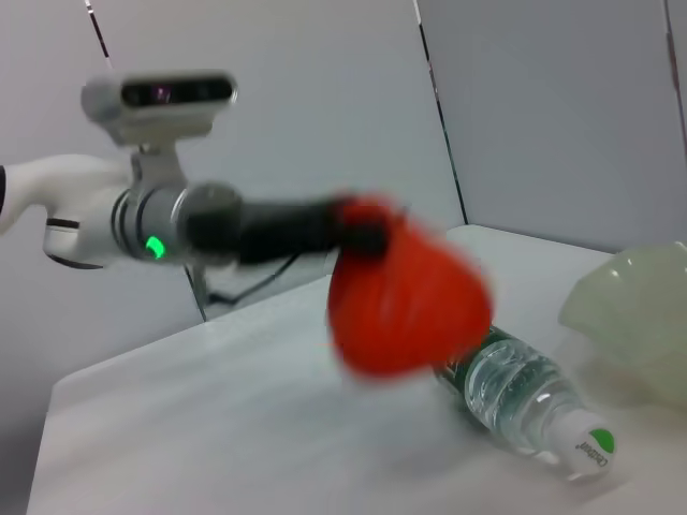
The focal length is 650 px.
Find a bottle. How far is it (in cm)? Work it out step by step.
Position in the image: (524, 401)
Edges: (505, 442), (565, 376)
Size in pixels = √((565 - 505)² + (442 - 376)²) = 89 px
Actual size ≈ 5.7 cm
Depth = focal length · actual size / size in pixels = 650 · 5.7 / 89 = 41.6 cm
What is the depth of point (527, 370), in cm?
40.3
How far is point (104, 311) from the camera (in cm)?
81.2
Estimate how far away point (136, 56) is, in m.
0.768
